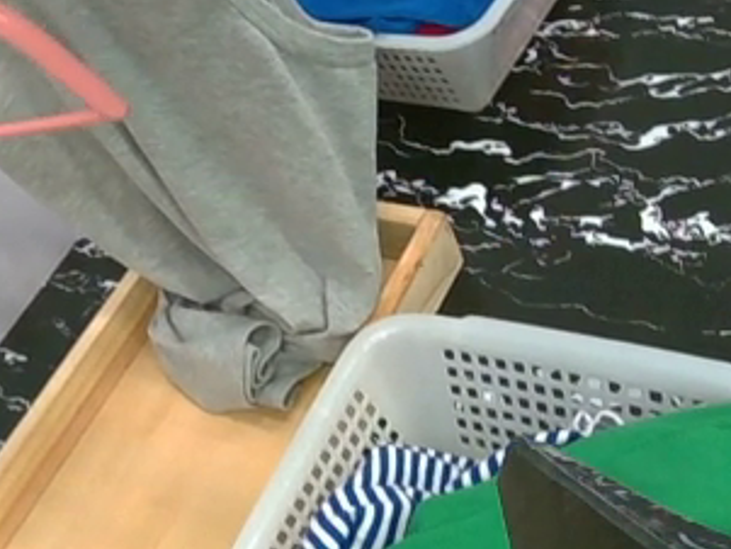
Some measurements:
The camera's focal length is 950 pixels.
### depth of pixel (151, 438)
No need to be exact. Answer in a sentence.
The camera sees pixel (151, 438) at a depth of 68 cm.

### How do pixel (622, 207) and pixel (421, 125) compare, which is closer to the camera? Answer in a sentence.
Comparing pixel (622, 207) with pixel (421, 125), the nearer to the camera is pixel (622, 207).

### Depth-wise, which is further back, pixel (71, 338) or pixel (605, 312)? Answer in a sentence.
In this photo, of pixel (71, 338) and pixel (605, 312), the more distant one is pixel (71, 338).

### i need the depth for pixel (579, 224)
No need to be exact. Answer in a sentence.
Pixel (579, 224) has a depth from the camera of 70 cm.

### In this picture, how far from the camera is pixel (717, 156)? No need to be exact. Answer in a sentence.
The z-distance from the camera to pixel (717, 156) is 70 cm.

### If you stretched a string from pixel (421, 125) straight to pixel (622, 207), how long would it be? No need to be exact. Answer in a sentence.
Going straight from pixel (421, 125) to pixel (622, 207) covers 20 cm.

